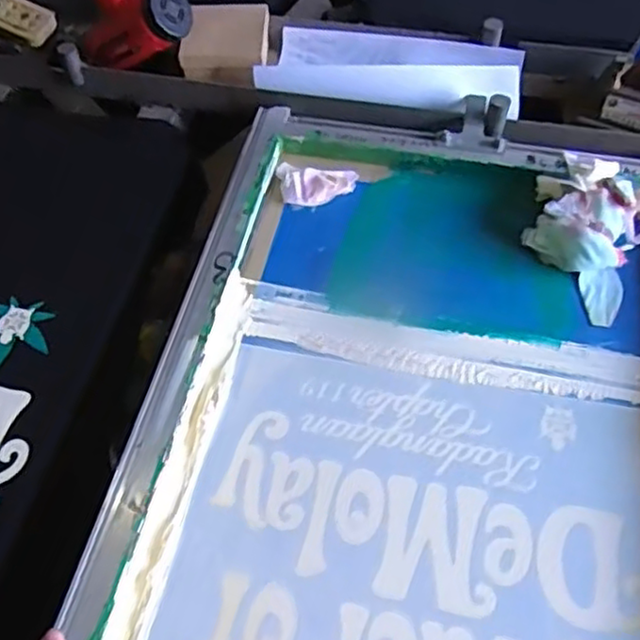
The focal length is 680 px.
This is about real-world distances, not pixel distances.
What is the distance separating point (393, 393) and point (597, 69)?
0.563 metres

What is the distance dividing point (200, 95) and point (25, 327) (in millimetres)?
419

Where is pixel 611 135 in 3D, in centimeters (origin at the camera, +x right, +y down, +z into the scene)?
(35.4, -22.5, 83.8)

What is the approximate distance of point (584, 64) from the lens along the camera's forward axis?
36.10 inches

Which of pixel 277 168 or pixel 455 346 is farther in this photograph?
pixel 277 168

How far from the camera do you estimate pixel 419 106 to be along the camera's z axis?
2.847 feet

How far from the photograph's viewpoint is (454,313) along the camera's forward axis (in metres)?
0.712

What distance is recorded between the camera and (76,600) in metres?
0.540

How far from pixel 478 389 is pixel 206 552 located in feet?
0.957

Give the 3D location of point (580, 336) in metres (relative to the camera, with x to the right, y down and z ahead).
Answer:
(0.260, 0.017, 0.691)

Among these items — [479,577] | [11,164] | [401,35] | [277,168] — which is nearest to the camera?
[479,577]

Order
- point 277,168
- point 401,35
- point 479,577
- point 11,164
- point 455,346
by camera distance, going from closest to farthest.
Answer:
point 479,577, point 455,346, point 277,168, point 401,35, point 11,164

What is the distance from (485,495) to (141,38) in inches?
27.97

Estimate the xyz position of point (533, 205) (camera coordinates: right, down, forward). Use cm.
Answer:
(24.1, -12.9, 78.0)

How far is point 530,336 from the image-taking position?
2.272 ft

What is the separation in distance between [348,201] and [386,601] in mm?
441

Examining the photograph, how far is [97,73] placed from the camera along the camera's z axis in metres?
0.930

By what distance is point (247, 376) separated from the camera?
669 mm

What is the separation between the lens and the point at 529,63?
3.063 feet

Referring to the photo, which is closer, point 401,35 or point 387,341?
point 387,341

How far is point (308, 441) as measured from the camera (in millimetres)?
635

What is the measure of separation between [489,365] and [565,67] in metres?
0.489
